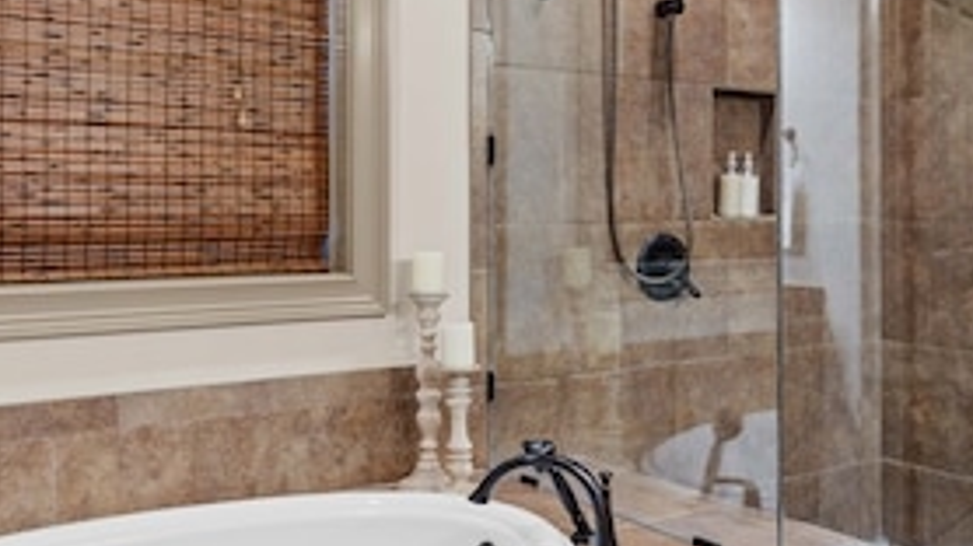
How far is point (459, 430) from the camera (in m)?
2.518
